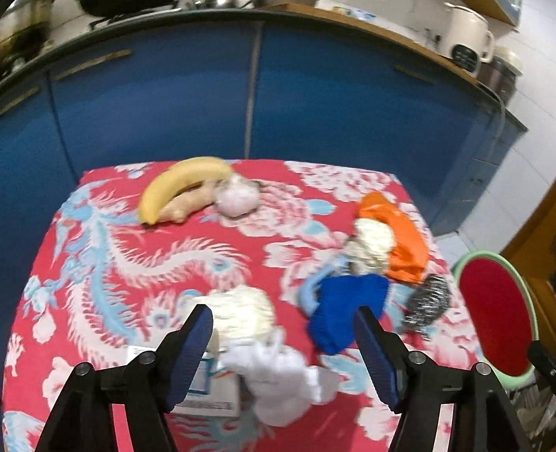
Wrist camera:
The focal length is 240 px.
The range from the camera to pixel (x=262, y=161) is 38 cm.
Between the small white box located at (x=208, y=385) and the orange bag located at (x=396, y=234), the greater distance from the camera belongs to the orange bag.
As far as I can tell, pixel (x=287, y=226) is 28 cm from the camera.
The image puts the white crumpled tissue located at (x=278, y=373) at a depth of 13 cm.
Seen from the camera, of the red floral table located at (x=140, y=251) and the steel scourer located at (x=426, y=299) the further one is the red floral table.
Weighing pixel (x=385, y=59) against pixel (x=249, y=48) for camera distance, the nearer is pixel (x=249, y=48).
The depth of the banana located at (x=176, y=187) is 29 cm.
